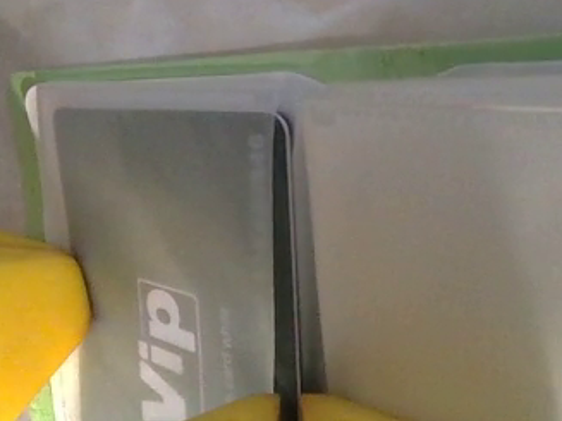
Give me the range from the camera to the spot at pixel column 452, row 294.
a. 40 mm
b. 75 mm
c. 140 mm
b
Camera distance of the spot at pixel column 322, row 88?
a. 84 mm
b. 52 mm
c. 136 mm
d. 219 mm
a
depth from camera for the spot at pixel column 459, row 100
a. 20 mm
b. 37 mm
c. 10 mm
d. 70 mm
d
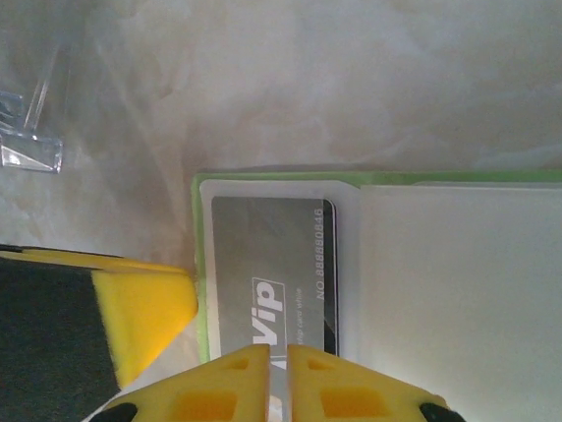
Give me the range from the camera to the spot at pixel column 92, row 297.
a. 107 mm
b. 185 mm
a
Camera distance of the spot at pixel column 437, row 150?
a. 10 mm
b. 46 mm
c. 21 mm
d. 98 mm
d
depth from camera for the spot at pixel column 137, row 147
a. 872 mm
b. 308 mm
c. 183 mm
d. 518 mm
c
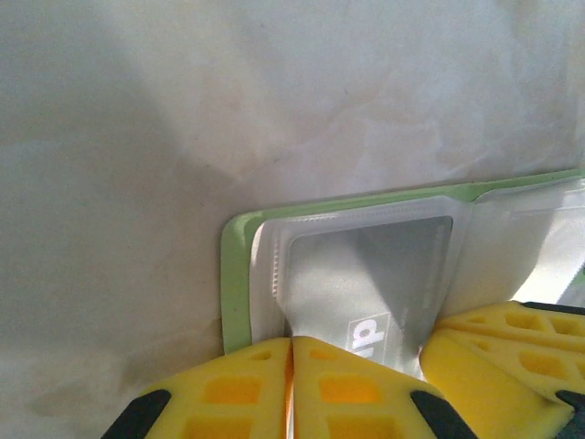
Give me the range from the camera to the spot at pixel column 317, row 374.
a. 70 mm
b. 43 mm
a
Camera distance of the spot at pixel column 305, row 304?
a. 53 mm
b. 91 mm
b
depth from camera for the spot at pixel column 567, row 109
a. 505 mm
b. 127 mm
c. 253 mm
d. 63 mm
b
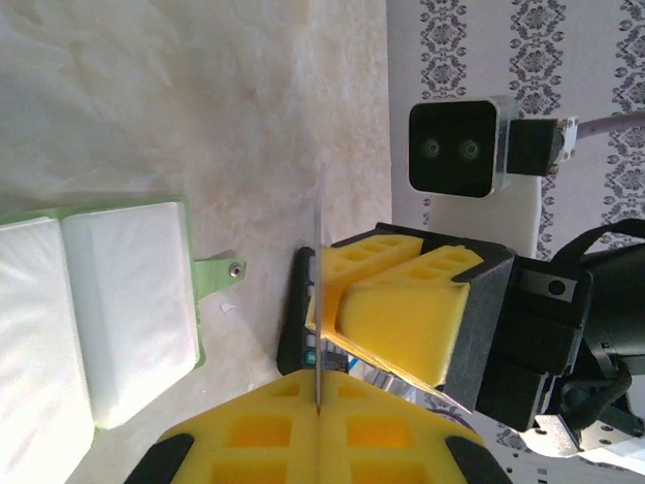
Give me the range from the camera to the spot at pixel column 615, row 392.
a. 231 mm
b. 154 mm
a
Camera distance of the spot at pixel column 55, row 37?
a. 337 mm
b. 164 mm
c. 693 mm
b
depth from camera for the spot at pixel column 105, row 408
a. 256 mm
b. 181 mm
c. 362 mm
b
